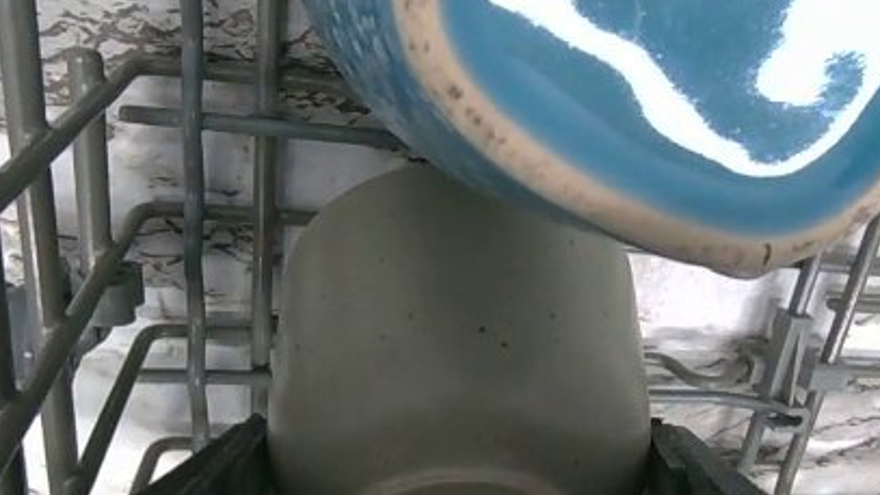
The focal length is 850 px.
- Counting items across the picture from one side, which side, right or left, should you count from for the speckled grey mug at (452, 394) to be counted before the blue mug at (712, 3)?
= left
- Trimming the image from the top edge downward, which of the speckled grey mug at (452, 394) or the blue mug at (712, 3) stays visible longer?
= the speckled grey mug
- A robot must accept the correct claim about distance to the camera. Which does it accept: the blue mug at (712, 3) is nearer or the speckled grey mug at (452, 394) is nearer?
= the blue mug is nearer
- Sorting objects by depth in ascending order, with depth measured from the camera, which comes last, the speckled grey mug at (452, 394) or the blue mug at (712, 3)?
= the speckled grey mug
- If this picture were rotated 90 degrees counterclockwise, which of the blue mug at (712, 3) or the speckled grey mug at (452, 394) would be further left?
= the blue mug
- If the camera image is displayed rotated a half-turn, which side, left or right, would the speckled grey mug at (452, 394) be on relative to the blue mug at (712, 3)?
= right
